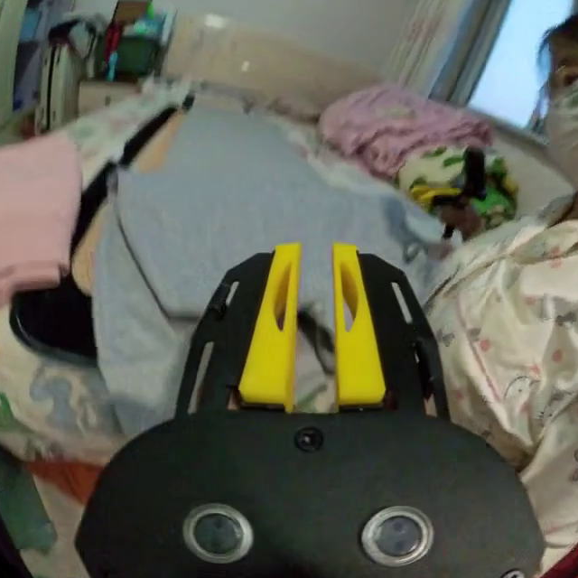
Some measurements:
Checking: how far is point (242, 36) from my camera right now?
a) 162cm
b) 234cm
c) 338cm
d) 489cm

a)

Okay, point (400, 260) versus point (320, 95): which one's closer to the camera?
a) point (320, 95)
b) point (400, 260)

b)

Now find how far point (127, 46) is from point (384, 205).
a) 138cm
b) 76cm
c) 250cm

c)

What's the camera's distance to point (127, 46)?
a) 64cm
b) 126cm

b)

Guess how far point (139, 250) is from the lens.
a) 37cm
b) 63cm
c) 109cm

a)

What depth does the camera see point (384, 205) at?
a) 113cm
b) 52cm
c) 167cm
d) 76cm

d)

